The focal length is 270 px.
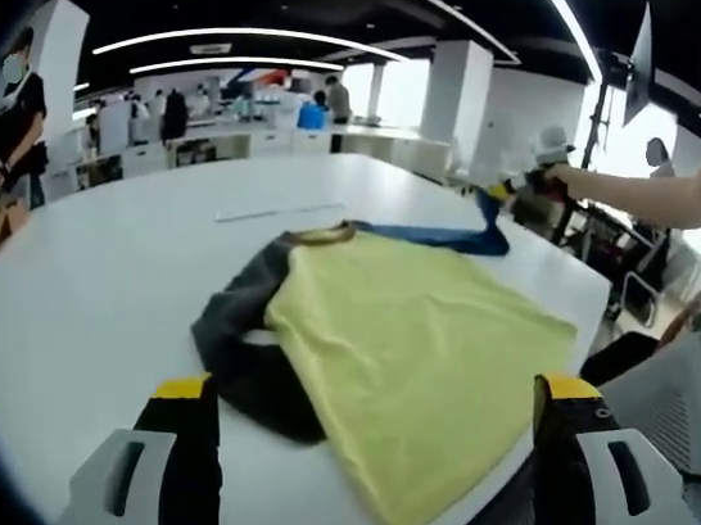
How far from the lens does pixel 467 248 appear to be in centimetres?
47.7

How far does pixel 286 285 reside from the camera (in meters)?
0.31

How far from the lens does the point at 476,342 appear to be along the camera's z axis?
0.918 feet

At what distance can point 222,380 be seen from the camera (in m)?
0.20

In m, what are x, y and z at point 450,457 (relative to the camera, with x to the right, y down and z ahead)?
(0.076, 0.157, 0.166)

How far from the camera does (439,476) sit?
15.1 centimetres

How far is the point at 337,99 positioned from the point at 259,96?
8.332 ft

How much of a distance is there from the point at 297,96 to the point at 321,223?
2.30 metres

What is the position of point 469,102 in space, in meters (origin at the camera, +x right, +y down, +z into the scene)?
(1.757, -2.471, 3.354)

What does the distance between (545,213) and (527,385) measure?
2.59 metres

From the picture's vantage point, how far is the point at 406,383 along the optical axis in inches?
9.10

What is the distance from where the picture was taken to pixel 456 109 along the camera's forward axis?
337.5cm

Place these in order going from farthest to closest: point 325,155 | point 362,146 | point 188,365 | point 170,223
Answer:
point 362,146 → point 325,155 → point 170,223 → point 188,365

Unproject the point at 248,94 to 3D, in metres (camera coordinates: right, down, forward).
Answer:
(-2.420, -3.823, 5.081)

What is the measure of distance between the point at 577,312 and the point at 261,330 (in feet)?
1.56

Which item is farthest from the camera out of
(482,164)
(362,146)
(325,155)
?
(482,164)

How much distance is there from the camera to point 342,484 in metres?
0.15

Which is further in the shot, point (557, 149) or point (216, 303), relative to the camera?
point (557, 149)

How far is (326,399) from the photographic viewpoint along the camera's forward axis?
0.674ft

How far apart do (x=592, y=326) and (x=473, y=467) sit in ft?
1.11

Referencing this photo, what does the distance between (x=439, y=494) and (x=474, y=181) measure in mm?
3761

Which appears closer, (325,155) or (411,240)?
(411,240)

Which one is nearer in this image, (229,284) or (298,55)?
(229,284)
